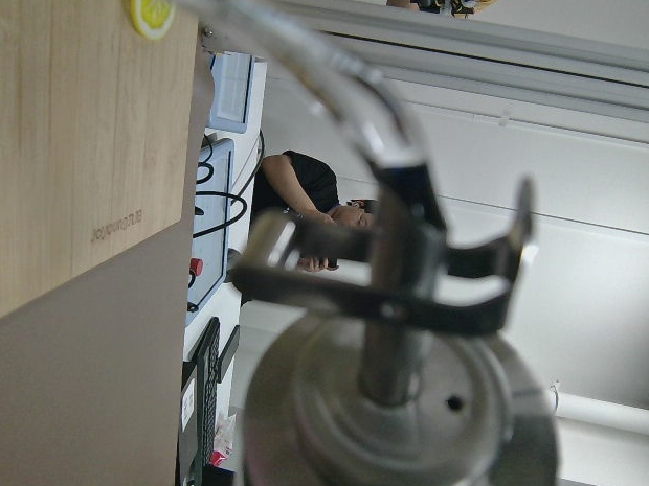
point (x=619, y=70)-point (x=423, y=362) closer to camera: Point (x=423, y=362).
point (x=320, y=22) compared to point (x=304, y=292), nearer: Point (x=304, y=292).
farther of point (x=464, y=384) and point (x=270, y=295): Point (x=464, y=384).
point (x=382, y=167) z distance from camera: 5.1 in.
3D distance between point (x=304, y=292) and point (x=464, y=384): 2.8 in.
